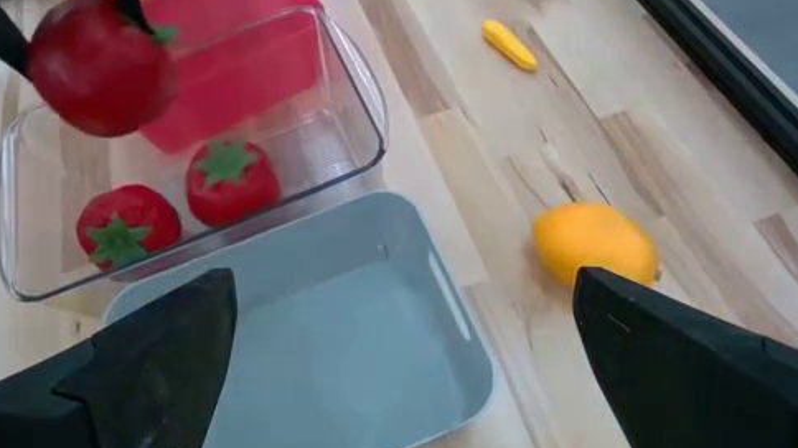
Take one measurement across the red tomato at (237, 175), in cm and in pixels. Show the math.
Physical size ~ 6.0 cm
Opposite edges: (189, 199), (268, 160)
Apparent size = sqrt((268 - 189)**2 + (199 - 160)**2) = 88 px
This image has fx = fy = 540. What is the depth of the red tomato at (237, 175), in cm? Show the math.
Distance = focal length * physical size / apparent size = 540 * 6.0 / 88 = 36.8 cm
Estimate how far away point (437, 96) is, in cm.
45.1
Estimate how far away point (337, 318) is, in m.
0.365
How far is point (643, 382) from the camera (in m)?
0.084
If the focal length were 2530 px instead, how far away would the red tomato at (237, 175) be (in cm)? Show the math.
Distance = focal length * physical size / apparent size = 2530 * 6.0 / 88 = 172.5 cm
